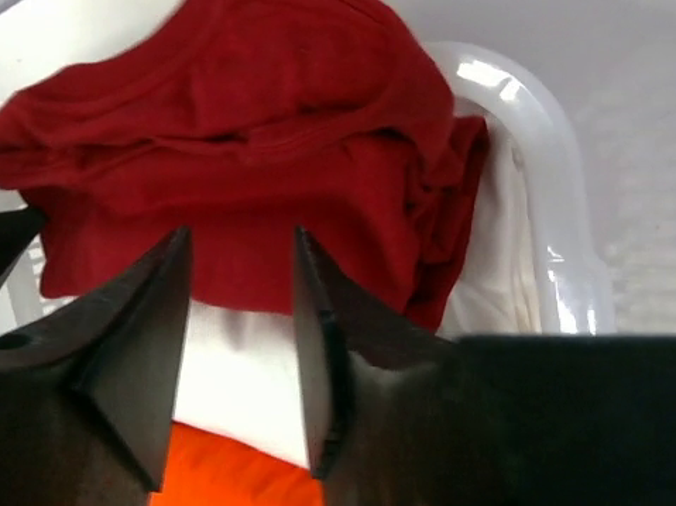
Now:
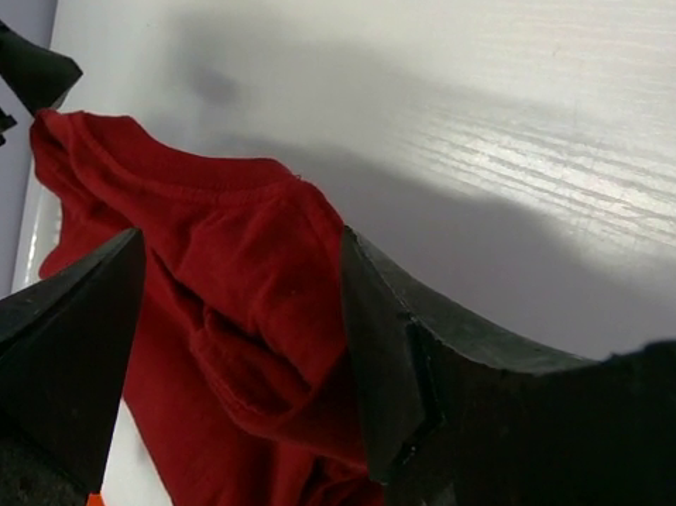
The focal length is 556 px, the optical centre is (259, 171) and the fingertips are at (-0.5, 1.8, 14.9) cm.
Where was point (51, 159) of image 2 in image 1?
[10, 163]
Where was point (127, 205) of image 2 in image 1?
[117, 120]
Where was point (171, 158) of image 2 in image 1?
[123, 61]
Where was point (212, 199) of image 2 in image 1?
[185, 57]
